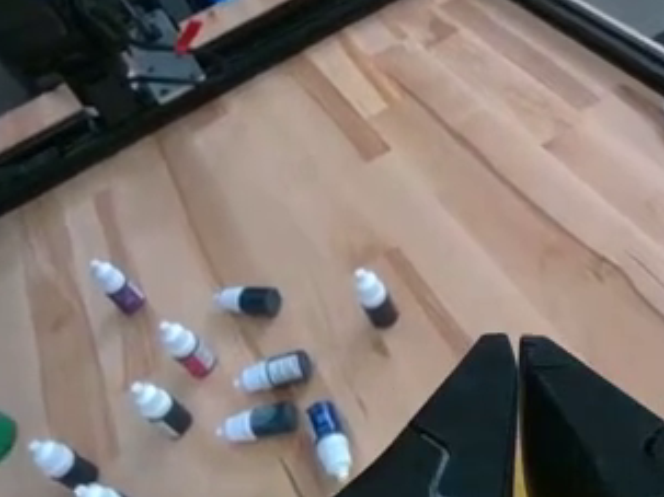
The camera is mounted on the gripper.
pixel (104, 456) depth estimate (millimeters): 481
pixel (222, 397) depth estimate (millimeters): 476
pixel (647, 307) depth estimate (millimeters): 394
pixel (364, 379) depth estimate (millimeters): 441
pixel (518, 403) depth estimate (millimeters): 86
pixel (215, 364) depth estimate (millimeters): 496
